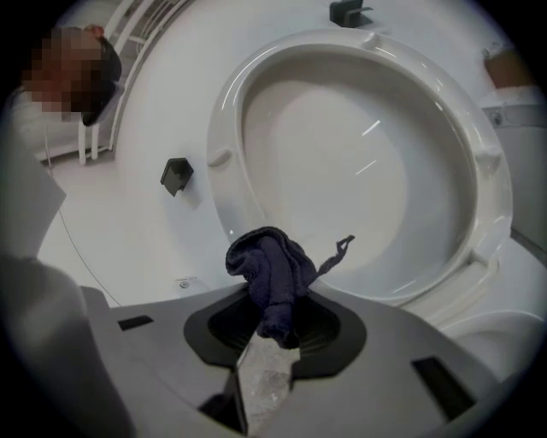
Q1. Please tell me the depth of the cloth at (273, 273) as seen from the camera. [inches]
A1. That's 3.5 in.

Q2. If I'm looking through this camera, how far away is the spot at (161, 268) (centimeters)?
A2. It's roughly 106.0 cm from the lens.

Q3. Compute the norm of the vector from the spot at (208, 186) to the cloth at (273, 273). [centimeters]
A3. Best guess: 64.9 cm.

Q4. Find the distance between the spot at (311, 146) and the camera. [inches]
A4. Its depth is about 5.7 in.

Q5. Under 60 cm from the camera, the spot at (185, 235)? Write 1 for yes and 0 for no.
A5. 0

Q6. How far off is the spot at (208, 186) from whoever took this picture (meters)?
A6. Roughly 0.601 m.

